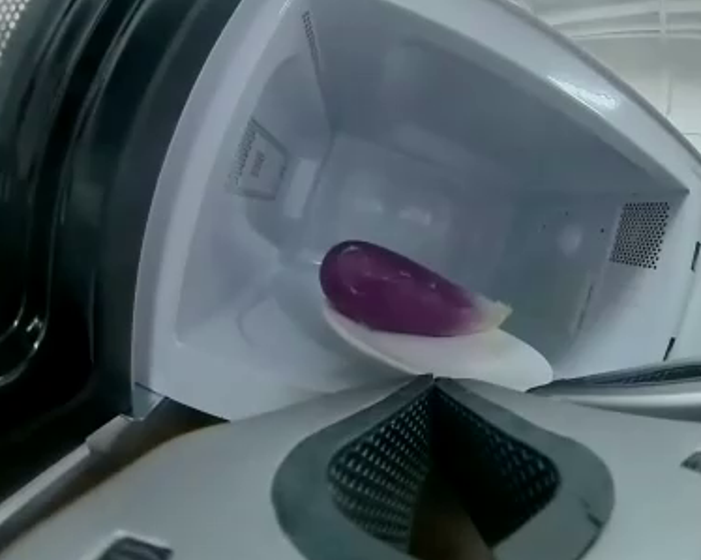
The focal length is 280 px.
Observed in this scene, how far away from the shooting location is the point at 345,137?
0.330 meters

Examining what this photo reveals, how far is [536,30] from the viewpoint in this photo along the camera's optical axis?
8.5 centimetres

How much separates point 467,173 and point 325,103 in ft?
0.675

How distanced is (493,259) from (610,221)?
19.5 cm

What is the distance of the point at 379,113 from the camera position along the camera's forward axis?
0.241 m

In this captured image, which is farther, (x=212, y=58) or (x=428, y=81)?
(x=428, y=81)

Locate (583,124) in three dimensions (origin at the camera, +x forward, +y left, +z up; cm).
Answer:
(10.7, -12.8, 8.8)

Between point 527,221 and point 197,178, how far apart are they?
346 mm

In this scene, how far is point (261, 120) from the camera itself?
0.187 metres

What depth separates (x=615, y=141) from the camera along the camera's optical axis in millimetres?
103

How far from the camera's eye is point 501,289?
34.5 centimetres

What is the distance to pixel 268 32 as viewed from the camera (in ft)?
0.318

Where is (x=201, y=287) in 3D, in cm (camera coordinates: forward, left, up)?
(13.1, 6.8, -0.5)

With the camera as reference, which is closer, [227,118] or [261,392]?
[227,118]

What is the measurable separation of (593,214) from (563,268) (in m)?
0.064

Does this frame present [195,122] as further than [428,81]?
No

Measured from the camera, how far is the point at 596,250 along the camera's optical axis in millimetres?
188

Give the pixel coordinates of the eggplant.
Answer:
[396, 287]
